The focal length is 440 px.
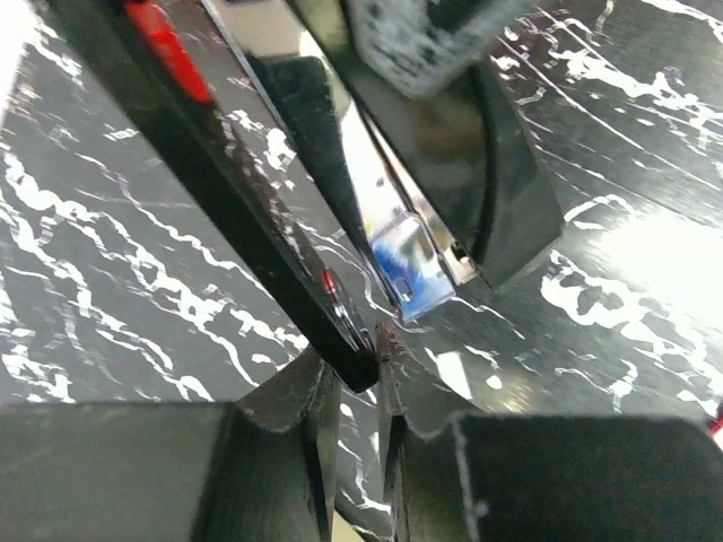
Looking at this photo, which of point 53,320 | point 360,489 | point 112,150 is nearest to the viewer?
point 360,489

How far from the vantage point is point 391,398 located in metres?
0.085

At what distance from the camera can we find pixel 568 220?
0.214m

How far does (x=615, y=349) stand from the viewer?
0.206 metres

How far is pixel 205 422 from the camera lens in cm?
3.4

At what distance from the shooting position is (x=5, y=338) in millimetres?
422

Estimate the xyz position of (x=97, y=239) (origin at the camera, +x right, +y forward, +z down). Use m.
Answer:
(-0.221, 0.363, -0.029)

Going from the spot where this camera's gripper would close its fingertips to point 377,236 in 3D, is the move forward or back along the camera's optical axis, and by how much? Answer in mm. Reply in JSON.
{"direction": "back", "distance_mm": 31}

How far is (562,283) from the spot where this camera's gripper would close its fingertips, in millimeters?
120

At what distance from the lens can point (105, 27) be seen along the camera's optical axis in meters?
0.065

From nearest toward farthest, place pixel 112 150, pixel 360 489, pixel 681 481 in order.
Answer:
pixel 681 481, pixel 360 489, pixel 112 150

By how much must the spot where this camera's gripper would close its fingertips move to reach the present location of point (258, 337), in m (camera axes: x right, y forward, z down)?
(-0.068, 0.144, 0.022)

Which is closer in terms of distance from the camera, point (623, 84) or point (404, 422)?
point (404, 422)

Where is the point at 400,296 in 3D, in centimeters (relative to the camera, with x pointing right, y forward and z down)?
(1.0, 12.1, 0.6)

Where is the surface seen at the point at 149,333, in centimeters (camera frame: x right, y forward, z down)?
(-16.4, 33.7, 4.5)

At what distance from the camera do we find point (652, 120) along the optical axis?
0.199 meters

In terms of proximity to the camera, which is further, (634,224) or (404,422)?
(634,224)

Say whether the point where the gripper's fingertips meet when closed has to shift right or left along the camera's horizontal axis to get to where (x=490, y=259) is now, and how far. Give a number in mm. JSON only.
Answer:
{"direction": "right", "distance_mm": 35}

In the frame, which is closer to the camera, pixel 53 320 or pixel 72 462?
pixel 72 462

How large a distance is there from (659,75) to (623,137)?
30 mm

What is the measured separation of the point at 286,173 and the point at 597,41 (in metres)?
0.184

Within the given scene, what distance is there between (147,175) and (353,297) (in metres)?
0.199

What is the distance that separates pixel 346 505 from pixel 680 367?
0.195 meters

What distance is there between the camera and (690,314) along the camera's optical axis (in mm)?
193

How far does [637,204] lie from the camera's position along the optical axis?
0.661 feet

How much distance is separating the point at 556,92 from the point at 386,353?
0.177m

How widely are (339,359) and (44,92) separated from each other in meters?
0.444
